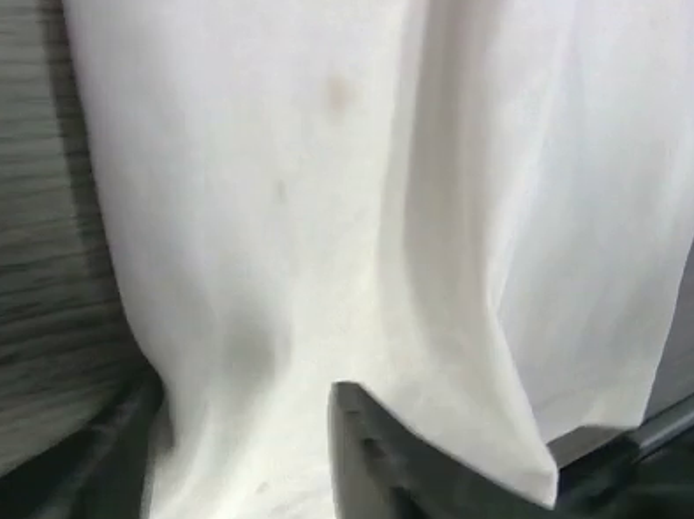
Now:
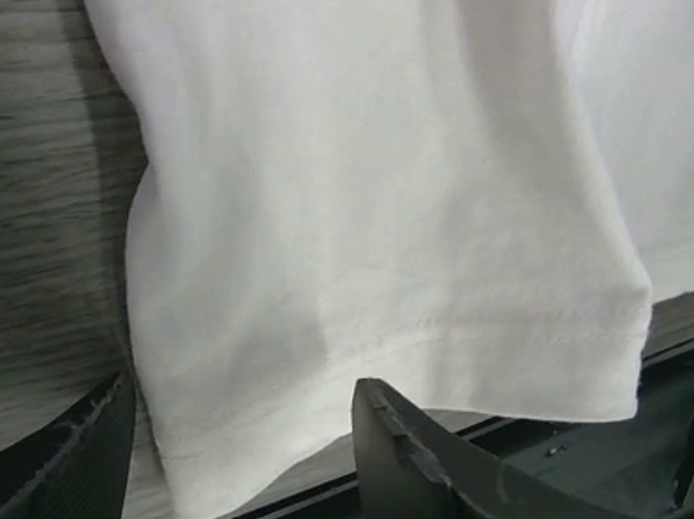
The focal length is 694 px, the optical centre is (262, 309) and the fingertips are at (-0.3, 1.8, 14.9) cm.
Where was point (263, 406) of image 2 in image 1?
out of view
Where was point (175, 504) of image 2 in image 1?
out of view
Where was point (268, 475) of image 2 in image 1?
out of view
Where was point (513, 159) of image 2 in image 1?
[445, 366]
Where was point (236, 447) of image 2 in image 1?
out of view
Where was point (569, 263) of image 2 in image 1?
[492, 448]
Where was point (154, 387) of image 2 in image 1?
out of view
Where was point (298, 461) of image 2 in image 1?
out of view
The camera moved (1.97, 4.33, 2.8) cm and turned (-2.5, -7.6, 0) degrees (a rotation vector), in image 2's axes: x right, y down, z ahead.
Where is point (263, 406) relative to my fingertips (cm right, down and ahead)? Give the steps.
Match in image 1: out of view, so can't triangulate
Estimated depth: about 16.5 cm
Right of the camera = (x - centre x) * depth / focal length = (263 - 262) * 16.5 / 694 = 0.0 cm
Down from the camera = (y - centre y) * depth / focal length = (406 - 309) * 16.5 / 694 = 2.3 cm
Offset = (right, down, depth) - fingertips = (0.0, 2.3, 16.5) - (-0.3, 1.8, 14.9) = (0.3, 0.5, 1.6) cm
Would the fingertips close on that exact spot? maybe
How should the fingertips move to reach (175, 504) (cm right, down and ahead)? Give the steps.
Match in image 1: out of view, so can't triangulate
Estimated depth: about 16.3 cm
Right of the camera = (x - centre x) * depth / focal length = (175 - 262) * 16.3 / 694 = -2.0 cm
Down from the camera = (y - centre y) * depth / focal length = (504 - 309) * 16.3 / 694 = 4.6 cm
Offset = (right, down, depth) - fingertips = (-2.0, 4.6, 16.3) - (-0.3, 1.8, 14.9) = (-1.7, 2.8, 1.4) cm
Would the fingertips close on that exact spot? no
